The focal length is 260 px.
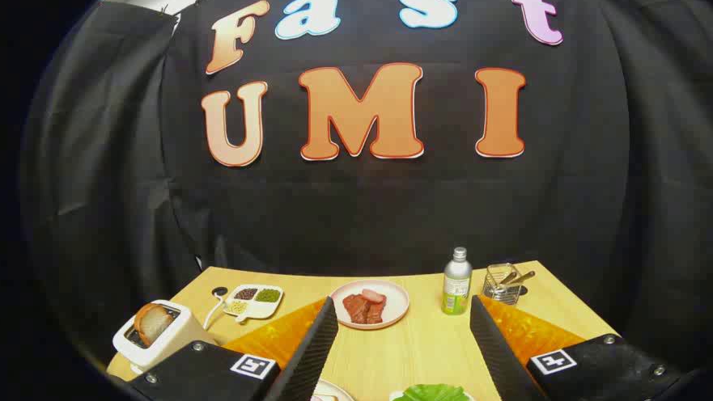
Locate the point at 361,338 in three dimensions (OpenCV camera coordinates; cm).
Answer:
(-0.3, 35.3, 52.2)

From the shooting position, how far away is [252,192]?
0.90m

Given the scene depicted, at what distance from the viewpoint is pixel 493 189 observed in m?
0.72

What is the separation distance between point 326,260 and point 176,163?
31.82 inches

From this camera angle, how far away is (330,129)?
0.77m

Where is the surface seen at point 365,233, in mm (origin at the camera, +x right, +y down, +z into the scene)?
(26, 120, 841)

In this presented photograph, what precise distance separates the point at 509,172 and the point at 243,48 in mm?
1025

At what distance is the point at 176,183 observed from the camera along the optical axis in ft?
3.26

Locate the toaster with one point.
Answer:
(158, 332)

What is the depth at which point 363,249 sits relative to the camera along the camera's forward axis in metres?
0.86

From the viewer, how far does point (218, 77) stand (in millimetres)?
790

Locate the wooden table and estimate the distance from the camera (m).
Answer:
(396, 360), 0.439 m

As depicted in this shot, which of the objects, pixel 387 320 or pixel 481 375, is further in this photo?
pixel 387 320

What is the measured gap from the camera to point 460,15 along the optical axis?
579 millimetres

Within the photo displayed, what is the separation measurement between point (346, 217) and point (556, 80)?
85.7 centimetres

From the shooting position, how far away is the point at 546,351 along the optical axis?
6.7 centimetres

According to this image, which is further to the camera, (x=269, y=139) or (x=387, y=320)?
(x=269, y=139)

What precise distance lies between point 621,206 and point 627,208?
0.03 meters
